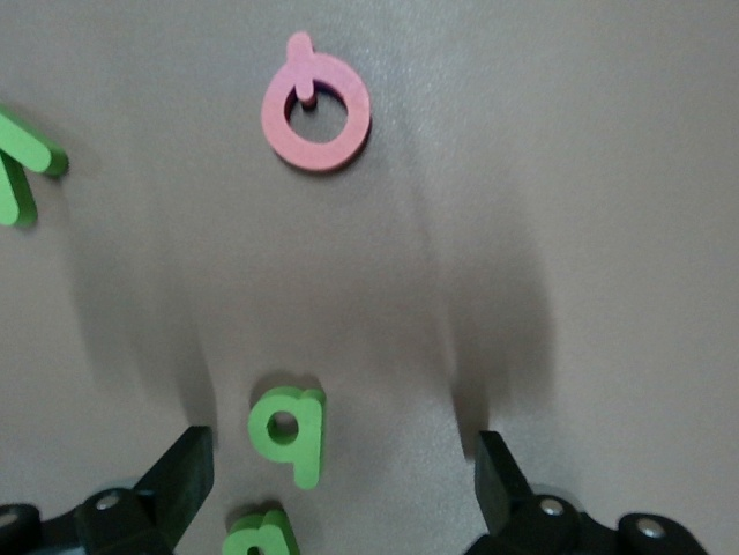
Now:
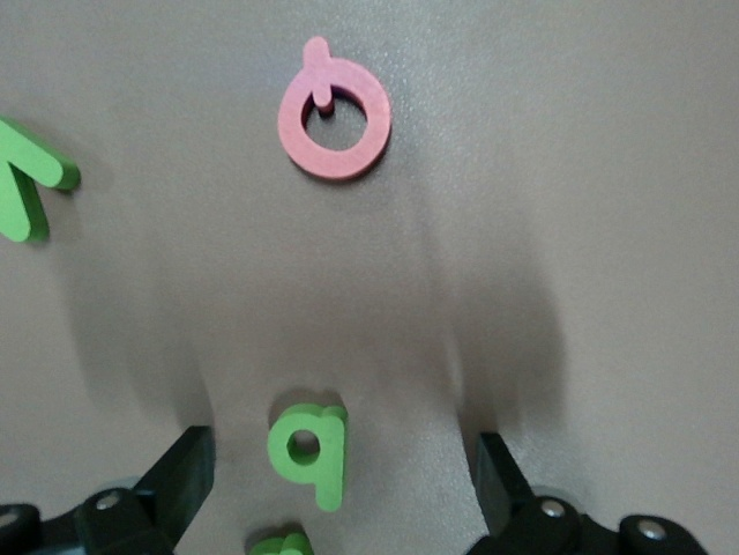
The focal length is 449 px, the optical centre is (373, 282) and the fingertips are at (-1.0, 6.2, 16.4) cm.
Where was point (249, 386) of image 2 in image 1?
[232, 369]
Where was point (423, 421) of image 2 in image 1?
[398, 405]
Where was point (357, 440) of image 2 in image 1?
[335, 422]
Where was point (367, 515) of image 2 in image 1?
[344, 493]
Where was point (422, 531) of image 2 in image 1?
[395, 509]
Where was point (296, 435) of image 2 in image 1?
[275, 416]
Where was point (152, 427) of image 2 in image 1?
[149, 409]
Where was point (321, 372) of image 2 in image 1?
[301, 357]
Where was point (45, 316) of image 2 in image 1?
[35, 298]
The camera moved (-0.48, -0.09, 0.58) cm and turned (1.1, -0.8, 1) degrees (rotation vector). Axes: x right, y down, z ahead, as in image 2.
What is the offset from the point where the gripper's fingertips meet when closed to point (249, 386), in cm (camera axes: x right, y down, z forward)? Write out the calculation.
Match in image 1: (232, 369)
Lens distortion: small
With the camera's turn undone = (232, 369) rotated by (-1.1, 0.8, -1) degrees = (240, 380)
Parallax in x = 240 - 249 = -9 px, too small to triangulate
Estimated depth: about 14.8 cm
Right of the camera = (x - centre x) * depth / focal length = (249 - 373) * 14.8 / 449 = -4.1 cm
Down from the camera = (y - centre y) * depth / focal length = (386 - 282) * 14.8 / 449 = 3.4 cm
Offset = (right, down, depth) - fingertips = (-4.1, 3.4, 14.8) - (-1.0, 6.2, 16.4) = (-3.1, -2.8, -1.6) cm
Between the fingers? no
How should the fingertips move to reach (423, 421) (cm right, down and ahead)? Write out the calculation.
Match in image 1: (398, 405)
Lens distortion: small
With the camera's turn undone = (398, 405) rotated by (-1.1, 0.8, -1) degrees = (407, 414)
Parallax in x = 407 - 423 = -16 px
Pixels from centre = 407 - 373 = 34 px
Depth = (focal length * move right - pixels from centre * move ahead) / parallax = (449 * (-0.48) - 34 * 0.58) / (-16) = (-215.52 - 19.72) / (-16) = -235.24 / (-16) = 14.7 cm
Right of the camera = (x - centre x) * depth / focal length = (423 - 373) * 14.7 / 449 = 1.6 cm
Down from the camera = (y - centre y) * depth / focal length = (421 - 282) * 14.7 / 449 = 4.6 cm
Offset = (right, down, depth) - fingertips = (1.6, 4.6, 14.7) - (-1.0, 6.2, 16.4) = (2.6, -1.6, -1.7) cm
Between the fingers? maybe
